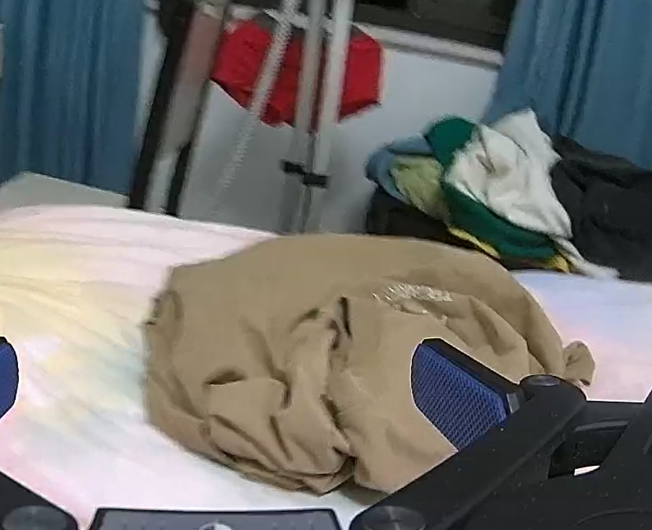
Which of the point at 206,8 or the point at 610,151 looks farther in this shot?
the point at 610,151

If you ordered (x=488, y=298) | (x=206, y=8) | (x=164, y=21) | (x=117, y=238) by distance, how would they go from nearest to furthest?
(x=488, y=298) → (x=117, y=238) → (x=206, y=8) → (x=164, y=21)

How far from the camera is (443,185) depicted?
134.3cm

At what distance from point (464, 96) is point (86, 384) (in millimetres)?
1519

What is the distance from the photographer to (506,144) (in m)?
1.37

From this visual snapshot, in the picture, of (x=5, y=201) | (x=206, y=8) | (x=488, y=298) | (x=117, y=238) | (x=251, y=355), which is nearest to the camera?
(x=251, y=355)

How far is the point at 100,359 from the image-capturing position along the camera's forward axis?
483 millimetres

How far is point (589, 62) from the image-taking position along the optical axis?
5.188 ft

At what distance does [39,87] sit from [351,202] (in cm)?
102.0

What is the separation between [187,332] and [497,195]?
98.3cm

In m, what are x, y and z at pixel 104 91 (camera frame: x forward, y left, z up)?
(1.686, 0.653, 0.511)

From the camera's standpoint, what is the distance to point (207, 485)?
39.7 centimetres

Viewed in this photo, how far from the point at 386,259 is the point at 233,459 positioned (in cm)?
25.2

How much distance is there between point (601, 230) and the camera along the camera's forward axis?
1288 mm

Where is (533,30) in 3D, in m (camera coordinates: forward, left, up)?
(1.551, -0.598, 0.625)

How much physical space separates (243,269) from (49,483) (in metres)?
0.25

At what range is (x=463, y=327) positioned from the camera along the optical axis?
51.7cm

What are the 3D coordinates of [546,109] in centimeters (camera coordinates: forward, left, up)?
(164.8, -64.7, 42.4)

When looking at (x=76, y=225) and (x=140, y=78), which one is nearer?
(x=76, y=225)

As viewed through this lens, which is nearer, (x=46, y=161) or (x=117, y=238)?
(x=117, y=238)

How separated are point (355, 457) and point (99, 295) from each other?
0.29 meters

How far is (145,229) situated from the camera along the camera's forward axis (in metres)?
0.68

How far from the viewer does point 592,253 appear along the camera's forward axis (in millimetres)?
1278
